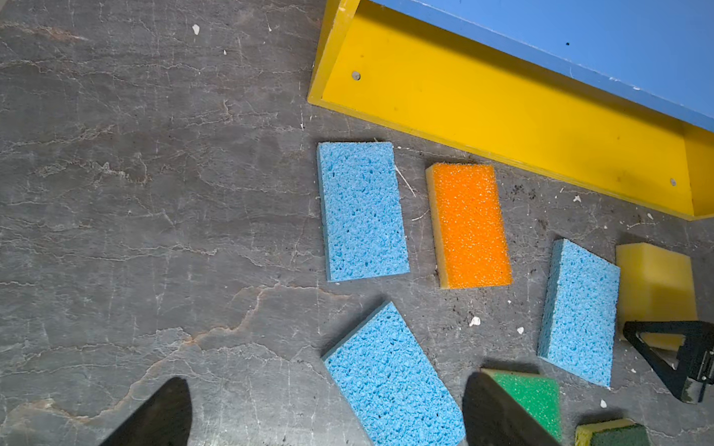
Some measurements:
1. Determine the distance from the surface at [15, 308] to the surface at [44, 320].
About 21 mm.
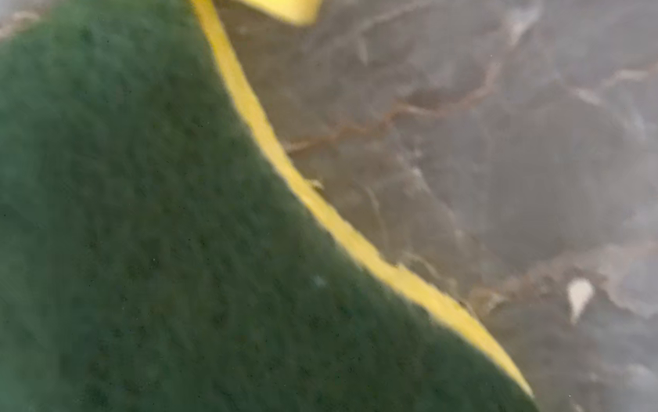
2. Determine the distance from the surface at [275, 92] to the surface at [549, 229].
About 50 mm.
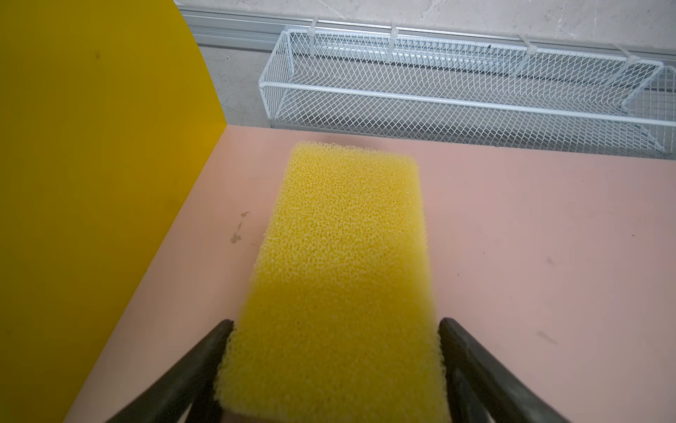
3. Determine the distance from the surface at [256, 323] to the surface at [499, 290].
About 114 mm.
